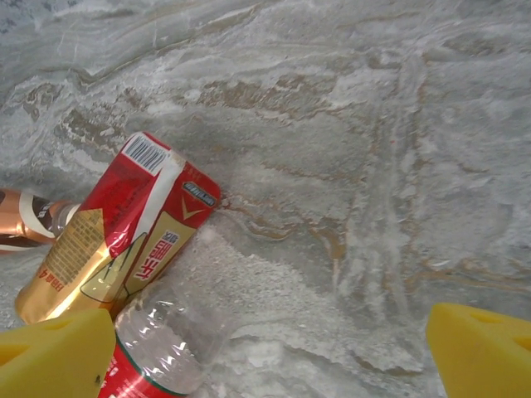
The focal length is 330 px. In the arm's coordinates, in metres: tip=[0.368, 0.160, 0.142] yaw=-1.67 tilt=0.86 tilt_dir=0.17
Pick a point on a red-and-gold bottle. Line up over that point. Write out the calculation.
Red-and-gold bottle: pixel (125, 228)
Where the gripper would land: (329, 324)
Gap right in the image ≈ -0.109 m
Gap up in the image ≈ 0.055 m
Image right, in the arm's axes = (cos(yaw), sin(yaw)) = (cos(-1.67), sin(-1.67)) = (-0.099, -0.995)
Image up, in the arm's axes = (-sin(yaw), cos(yaw)) = (0.995, -0.099)
Move = gap right × image right + gap up × image up = -0.109 × (-0.099, -0.995) + 0.055 × (0.995, -0.099) = (0.066, 0.103) m
Target = tip + move = (0.368, 0.160) + (0.066, 0.103) = (0.434, 0.263) m
Distance to move = √(0.066² + 0.103²) = 0.122 m
Lined up to begin with (within 0.02 m)? 0.122 ≥ 0.02, so no
